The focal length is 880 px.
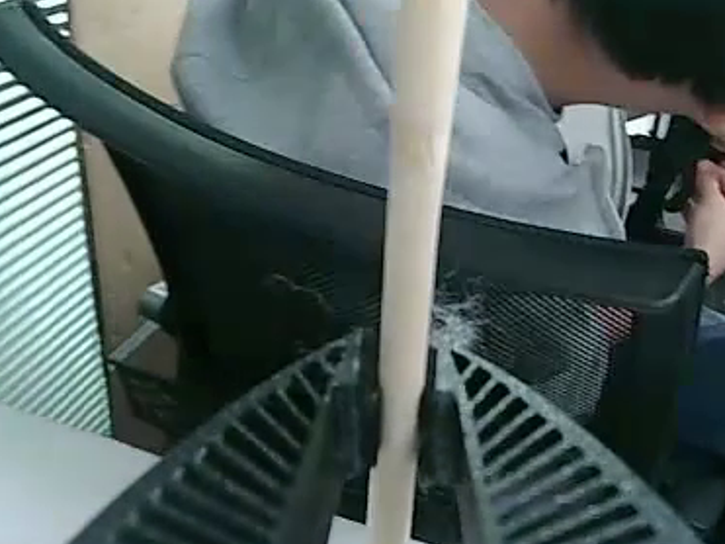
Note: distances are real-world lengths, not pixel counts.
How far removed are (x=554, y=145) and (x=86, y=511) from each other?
30.2 cm

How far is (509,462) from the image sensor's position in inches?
4.06

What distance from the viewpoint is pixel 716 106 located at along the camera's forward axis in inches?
16.34

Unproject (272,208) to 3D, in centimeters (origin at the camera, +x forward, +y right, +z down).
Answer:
(42.9, -4.3, -3.1)

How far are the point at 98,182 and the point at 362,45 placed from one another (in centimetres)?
71.7

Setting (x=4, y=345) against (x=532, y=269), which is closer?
(x=532, y=269)

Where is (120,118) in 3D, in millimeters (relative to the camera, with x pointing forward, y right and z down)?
(442, -118, -75)

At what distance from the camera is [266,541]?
0.094m

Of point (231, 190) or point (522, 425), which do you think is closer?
point (522, 425)

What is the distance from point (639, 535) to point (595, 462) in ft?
0.038

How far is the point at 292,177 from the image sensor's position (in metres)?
0.427

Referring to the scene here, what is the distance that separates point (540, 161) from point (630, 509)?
0.390 meters

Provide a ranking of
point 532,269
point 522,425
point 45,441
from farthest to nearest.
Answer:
point 45,441, point 532,269, point 522,425

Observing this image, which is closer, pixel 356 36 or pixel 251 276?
pixel 356 36

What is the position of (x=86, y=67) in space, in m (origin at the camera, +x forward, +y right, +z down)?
(0.463, -0.140, -0.105)

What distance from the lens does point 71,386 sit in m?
1.212

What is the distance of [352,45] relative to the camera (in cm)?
45.2

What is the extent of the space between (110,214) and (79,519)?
73.8 cm

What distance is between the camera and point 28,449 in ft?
1.577

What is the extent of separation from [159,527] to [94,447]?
411 millimetres

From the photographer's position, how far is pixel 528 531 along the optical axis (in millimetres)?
93

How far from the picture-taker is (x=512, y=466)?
10.3cm

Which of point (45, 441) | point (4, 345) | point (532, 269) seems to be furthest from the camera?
point (4, 345)
